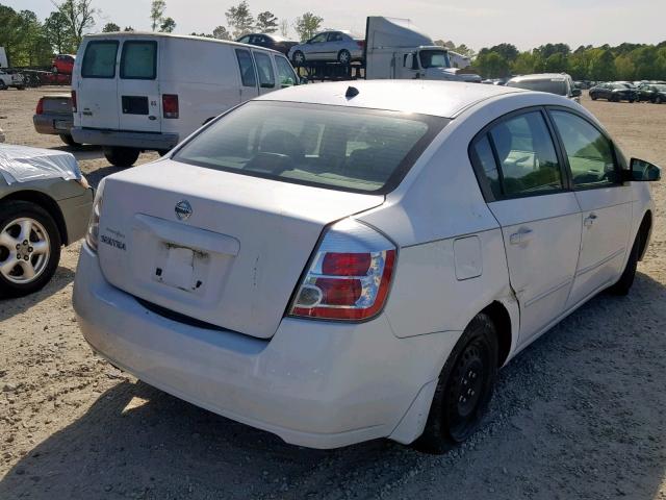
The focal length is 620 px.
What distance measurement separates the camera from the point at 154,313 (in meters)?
2.62

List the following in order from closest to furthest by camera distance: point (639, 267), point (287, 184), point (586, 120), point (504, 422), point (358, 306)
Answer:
point (358, 306)
point (287, 184)
point (504, 422)
point (586, 120)
point (639, 267)

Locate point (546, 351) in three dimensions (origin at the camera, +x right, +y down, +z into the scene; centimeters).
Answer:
(142, 67, 409)

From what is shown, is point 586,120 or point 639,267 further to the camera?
point 639,267

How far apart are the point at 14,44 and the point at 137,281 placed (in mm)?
63424

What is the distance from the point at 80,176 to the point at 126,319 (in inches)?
115

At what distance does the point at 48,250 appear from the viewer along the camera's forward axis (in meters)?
4.77

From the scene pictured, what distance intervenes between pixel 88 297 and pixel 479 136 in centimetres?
200

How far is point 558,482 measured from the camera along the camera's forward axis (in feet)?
9.04

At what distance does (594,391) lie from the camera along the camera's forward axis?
11.8 ft

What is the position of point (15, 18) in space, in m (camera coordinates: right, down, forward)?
(-28.96, -21.09, 56.16)

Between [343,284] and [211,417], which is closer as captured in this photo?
[343,284]

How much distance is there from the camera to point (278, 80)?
38.5 ft

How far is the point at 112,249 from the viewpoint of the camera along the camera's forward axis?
2.80 m

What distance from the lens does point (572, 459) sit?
2930 millimetres

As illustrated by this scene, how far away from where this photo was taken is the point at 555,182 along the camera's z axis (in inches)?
140

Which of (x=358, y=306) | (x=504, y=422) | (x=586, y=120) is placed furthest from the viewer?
(x=586, y=120)

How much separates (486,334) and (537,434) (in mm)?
635

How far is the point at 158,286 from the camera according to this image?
8.62 ft

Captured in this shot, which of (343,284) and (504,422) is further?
(504,422)

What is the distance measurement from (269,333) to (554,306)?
2023 millimetres

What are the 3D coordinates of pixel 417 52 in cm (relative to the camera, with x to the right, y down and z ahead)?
(309, -718, 2244)

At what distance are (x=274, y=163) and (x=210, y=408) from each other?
1183mm
